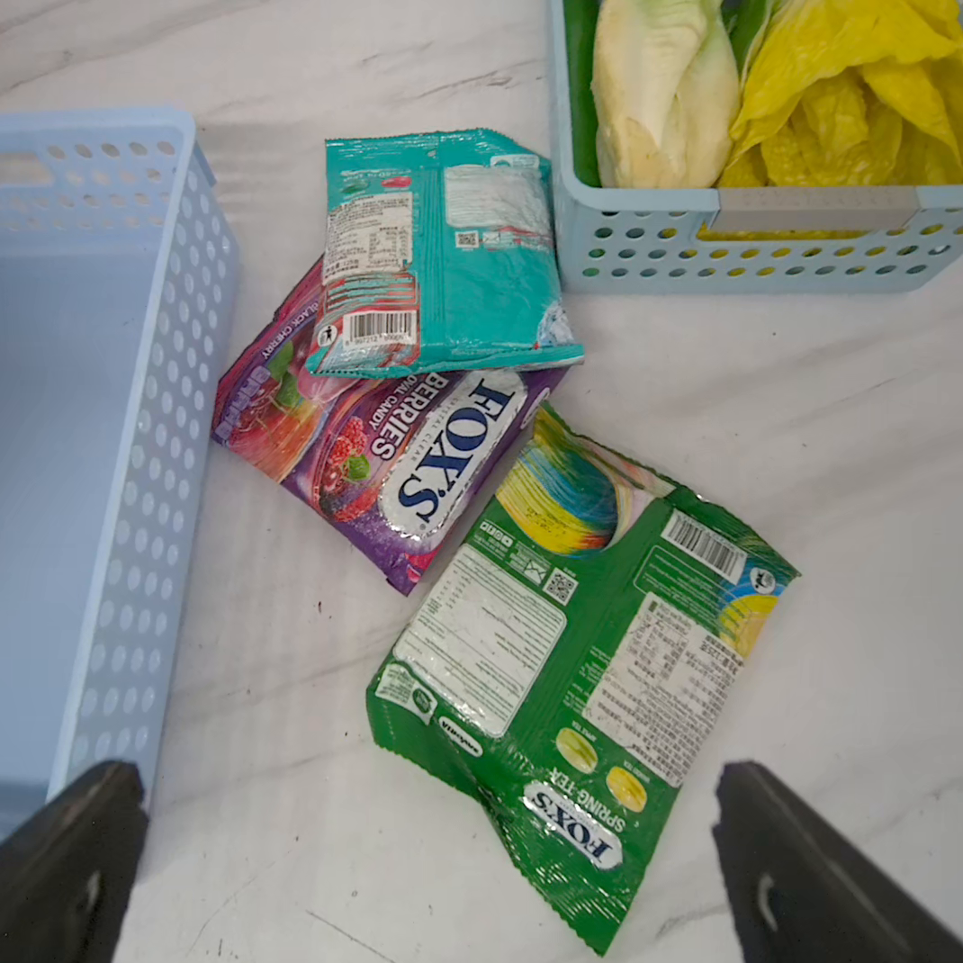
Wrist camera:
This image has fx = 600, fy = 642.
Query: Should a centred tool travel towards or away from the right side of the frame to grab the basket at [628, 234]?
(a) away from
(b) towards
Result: (b) towards
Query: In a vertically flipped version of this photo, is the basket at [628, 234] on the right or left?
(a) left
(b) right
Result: (b) right
